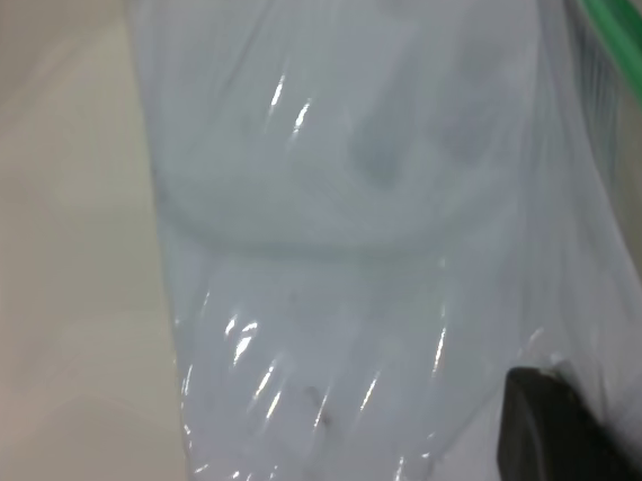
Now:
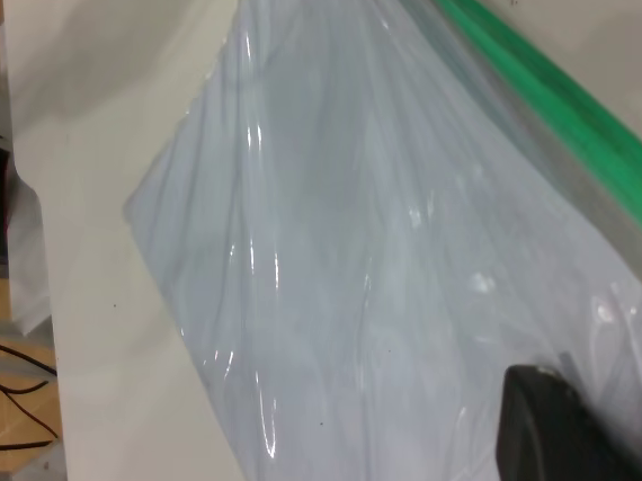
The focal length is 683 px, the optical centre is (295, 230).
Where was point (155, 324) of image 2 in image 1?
[31, 354]
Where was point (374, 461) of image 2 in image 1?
out of view
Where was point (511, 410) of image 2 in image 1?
on the gripper
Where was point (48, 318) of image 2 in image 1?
out of view
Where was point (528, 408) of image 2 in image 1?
on the gripper
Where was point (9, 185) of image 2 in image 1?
out of view
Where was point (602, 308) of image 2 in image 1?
hidden
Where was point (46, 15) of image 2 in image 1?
out of view
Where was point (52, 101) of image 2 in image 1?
out of view
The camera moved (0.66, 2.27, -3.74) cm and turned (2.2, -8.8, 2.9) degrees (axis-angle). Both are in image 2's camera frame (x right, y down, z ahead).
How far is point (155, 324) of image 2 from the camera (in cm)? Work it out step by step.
In image 1: (31, 354)
Lens distortion: small
Without the rotation = (31, 354) rotated by (-2.2, 8.8, -2.9) degrees = (151, 385)
Disparity in y = 385 − 324 = 61 px
Pixels from centre = 385 − 230 = 155 px
Depth = (focal length × move down − pixels from centre × move ahead) ÷ disparity = (683 × 2.27 − 155 × (-3.74)) ÷ 61 = (1550.41 − (-579.7)) ÷ 61 = 2130.11 ÷ 61 = 34.9 cm
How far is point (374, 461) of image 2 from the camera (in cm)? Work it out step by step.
In image 1: out of view, so can't triangulate
Estimated depth ≈ 25.7 cm
